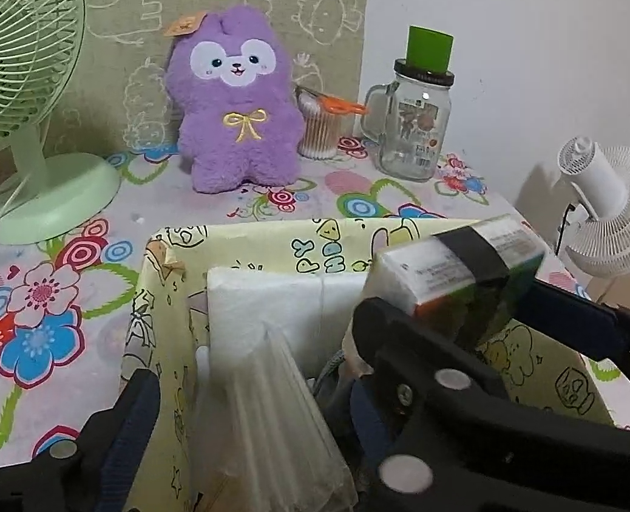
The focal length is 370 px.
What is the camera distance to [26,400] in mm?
178

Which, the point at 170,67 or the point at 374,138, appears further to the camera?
the point at 374,138

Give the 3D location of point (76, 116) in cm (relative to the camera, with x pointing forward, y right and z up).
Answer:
(39.5, -30.6, 19.3)

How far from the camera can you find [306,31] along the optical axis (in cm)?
43.0

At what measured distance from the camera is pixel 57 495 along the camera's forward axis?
0.048 metres

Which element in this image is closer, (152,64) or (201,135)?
(201,135)

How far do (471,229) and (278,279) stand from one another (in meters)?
0.098

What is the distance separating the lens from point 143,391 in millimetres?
86

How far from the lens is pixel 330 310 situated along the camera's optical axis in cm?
18.7

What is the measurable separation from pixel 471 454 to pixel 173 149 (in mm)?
489

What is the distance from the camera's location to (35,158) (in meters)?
0.302

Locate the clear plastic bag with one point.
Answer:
(279, 433)

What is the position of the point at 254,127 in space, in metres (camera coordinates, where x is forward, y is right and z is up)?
(0.362, -0.058, 0.131)

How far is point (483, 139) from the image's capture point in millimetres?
631

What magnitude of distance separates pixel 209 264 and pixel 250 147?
22.1 centimetres

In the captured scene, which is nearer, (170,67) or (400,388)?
(400,388)

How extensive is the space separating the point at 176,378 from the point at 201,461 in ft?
0.175

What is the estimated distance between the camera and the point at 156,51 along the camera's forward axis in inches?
15.21
